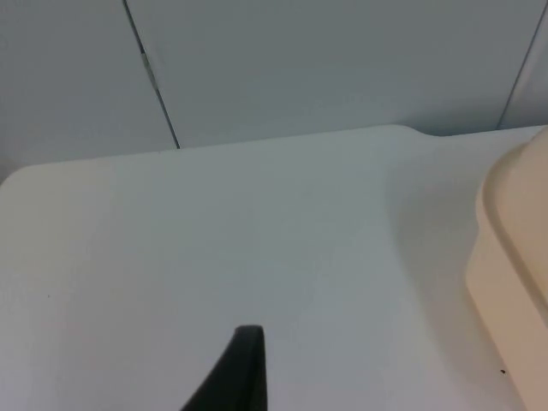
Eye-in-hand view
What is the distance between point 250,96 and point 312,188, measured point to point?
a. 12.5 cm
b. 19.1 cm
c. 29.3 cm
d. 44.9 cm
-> a
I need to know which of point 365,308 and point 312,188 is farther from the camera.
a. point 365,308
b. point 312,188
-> b
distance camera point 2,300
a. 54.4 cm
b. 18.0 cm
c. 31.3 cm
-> a
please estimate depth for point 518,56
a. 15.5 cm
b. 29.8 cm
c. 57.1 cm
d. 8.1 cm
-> c
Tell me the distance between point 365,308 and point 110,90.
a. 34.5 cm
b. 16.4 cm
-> a
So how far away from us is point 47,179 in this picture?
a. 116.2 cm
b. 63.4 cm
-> b
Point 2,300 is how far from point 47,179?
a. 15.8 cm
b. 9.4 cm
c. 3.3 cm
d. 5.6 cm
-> a
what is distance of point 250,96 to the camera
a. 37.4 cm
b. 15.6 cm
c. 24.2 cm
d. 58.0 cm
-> d
